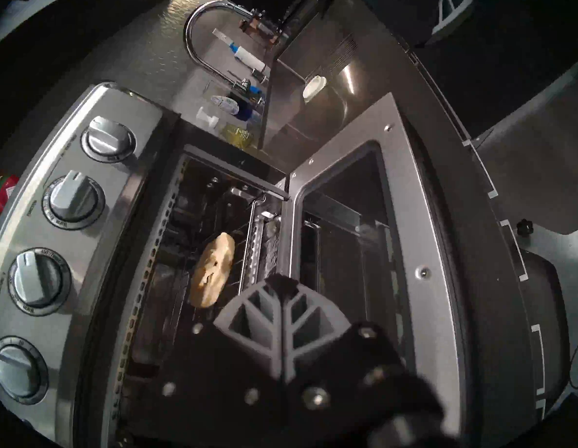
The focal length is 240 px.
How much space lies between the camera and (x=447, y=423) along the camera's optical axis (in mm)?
106

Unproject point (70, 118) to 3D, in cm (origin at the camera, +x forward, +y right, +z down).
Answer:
(18.5, -21.2, -10.2)

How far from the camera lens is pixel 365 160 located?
0.849ft

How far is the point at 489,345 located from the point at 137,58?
1.079 metres

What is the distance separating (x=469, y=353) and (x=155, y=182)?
12.55 inches

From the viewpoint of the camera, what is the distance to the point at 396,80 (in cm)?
35.2

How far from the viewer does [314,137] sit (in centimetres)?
48.9

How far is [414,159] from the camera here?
194 mm

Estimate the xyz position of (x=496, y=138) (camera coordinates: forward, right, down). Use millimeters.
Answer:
(924, 941, -380)

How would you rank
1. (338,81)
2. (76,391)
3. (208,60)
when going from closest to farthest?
(76,391)
(338,81)
(208,60)

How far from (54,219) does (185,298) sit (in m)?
0.381

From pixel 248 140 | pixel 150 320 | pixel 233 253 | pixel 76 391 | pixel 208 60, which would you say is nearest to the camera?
pixel 76 391

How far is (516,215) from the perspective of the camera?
2.549 feet

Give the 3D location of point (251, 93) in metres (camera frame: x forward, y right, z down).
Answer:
(0.937, -0.153, -0.544)

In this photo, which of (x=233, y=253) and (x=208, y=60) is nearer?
(x=233, y=253)

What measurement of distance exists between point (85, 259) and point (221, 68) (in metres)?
1.060

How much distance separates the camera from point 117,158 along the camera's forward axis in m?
0.201

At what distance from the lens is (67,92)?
0.480m

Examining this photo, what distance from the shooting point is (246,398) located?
0.157 feet

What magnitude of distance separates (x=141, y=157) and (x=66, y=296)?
0.143 m

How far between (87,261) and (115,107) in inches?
6.42

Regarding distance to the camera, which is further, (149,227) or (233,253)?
(233,253)

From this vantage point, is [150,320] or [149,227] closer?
[149,227]
